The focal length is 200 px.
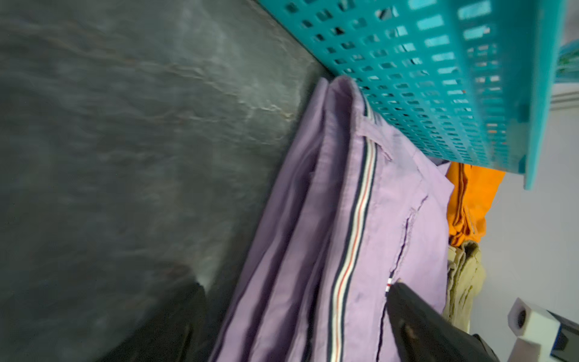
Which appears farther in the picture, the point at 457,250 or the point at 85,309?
the point at 457,250

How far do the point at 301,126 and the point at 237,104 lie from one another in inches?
1.61

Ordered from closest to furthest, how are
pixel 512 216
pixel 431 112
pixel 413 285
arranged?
pixel 431 112
pixel 413 285
pixel 512 216

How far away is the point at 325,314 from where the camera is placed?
0.323 ft

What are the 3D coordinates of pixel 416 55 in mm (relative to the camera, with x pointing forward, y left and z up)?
(99, -62, 57)

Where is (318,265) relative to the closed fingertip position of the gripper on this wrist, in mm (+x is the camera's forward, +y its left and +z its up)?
(10, -15, 8)

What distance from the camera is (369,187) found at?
11.4cm

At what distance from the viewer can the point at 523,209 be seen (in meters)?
0.572

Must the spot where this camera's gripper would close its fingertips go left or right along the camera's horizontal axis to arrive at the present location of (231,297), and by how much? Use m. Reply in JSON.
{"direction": "left", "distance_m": 0.030}

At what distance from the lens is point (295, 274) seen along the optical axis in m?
0.105

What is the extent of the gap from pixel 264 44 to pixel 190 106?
0.051 m

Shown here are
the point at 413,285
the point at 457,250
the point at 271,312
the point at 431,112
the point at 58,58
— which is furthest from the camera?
the point at 457,250

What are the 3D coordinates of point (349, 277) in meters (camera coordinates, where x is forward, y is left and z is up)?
(0.105, -0.031, -0.048)

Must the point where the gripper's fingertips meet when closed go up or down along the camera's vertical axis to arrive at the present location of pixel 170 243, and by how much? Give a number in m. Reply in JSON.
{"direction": "up", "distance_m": 0.025}

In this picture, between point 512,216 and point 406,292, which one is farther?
point 512,216

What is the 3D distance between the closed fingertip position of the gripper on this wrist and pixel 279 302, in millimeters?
11

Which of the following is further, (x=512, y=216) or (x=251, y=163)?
(x=512, y=216)

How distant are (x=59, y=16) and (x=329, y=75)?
5.07 inches

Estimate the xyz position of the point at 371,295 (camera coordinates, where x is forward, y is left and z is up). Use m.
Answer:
(0.134, -0.054, -0.073)

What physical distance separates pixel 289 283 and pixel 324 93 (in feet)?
0.341

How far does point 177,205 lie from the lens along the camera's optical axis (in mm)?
84

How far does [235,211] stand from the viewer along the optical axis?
0.101 meters

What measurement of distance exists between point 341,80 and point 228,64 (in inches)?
2.68

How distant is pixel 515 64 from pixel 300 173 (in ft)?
0.335

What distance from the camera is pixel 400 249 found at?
0.548 feet

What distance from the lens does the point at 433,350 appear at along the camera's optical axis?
0.062m

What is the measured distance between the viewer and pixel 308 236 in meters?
0.108
